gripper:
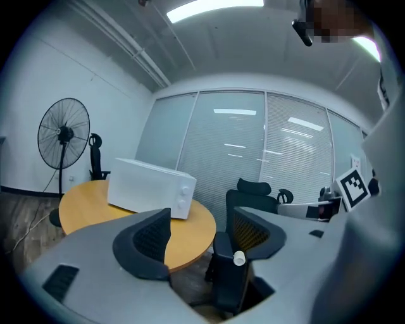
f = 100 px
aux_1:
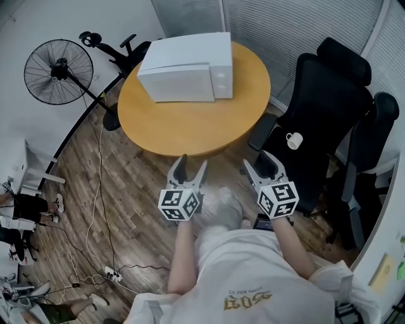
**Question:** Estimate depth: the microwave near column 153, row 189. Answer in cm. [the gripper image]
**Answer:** 42.9 cm.

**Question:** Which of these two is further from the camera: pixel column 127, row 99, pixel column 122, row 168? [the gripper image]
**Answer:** Pixel column 127, row 99.

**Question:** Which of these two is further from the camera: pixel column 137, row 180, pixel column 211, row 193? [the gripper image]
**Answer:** Pixel column 211, row 193.

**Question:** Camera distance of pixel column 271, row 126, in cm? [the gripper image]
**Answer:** 103.6 cm.

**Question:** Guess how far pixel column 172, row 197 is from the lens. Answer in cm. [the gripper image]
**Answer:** 45.9 cm.

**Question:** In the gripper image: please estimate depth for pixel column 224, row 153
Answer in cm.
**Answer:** 118.5 cm.

